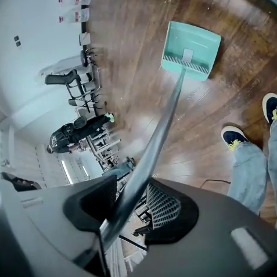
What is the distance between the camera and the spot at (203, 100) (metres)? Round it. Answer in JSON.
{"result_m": 0.38}
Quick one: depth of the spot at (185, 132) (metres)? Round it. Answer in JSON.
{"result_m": 0.57}
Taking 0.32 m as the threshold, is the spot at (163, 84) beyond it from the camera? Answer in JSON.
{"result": true}
